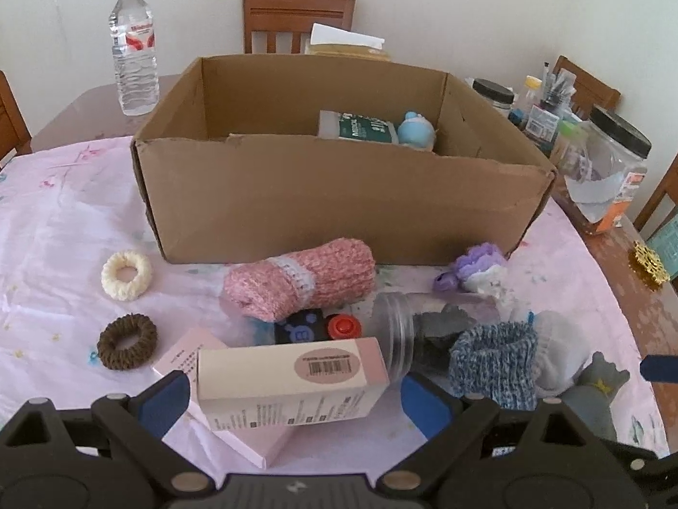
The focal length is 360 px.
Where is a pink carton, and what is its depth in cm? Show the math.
Pixel: (285, 375)
Opposite edges: (192, 392), (388, 378)
Size in the image = sqrt((388 - 192)**2 + (392 - 378)**2) = 196 px
Physical size ~ 7.9 cm
Distance = focal length * physical size / size in the image = 360 * 7.9 / 196 = 14.5 cm
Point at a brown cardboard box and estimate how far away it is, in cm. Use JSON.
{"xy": [337, 196], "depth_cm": 22.1}
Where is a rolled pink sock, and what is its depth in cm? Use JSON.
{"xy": [300, 276], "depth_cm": 19.7}
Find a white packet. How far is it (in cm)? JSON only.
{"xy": [359, 124], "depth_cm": 34.9}
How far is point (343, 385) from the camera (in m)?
0.140
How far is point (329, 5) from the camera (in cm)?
94.6
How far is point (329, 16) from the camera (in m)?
0.973
